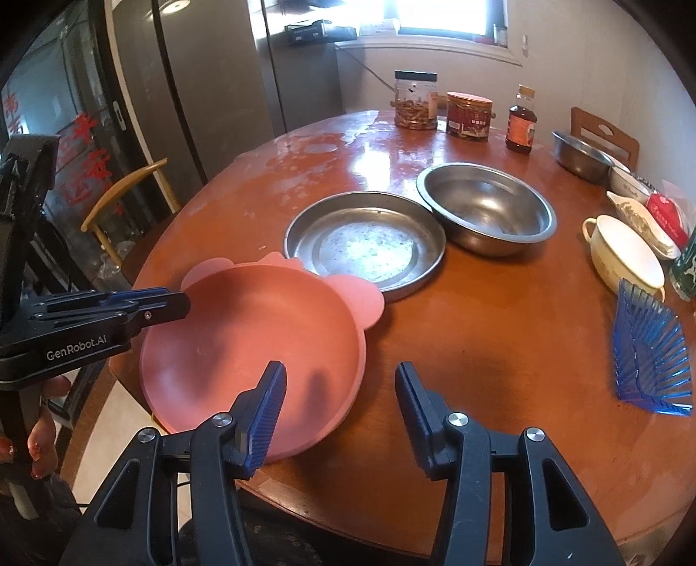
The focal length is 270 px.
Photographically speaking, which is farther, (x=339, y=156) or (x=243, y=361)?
(x=339, y=156)

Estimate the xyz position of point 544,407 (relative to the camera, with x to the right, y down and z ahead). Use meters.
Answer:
(0.136, 0.075, 0.132)

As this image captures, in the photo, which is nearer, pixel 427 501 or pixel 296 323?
pixel 427 501

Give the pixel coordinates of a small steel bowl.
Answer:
[580, 155]

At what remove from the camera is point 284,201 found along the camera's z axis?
316mm

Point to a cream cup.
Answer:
(626, 257)

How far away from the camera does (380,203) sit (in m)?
0.267

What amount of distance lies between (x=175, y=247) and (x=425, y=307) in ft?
0.963

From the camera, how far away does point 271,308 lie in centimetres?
18.0

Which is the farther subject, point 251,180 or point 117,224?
point 117,224

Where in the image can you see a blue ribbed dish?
[652,352]

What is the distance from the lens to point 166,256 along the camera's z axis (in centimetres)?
27.5

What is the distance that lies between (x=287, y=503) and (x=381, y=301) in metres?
0.135

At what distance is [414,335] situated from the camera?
0.182 metres

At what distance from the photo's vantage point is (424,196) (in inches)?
8.53

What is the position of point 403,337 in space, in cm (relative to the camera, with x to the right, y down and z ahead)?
(4.2, 2.8, 18.2)

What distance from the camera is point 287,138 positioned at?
0.506m

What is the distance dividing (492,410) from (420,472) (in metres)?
0.060

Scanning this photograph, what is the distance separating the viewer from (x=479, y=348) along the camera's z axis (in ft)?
0.553

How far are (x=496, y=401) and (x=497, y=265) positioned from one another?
128 mm
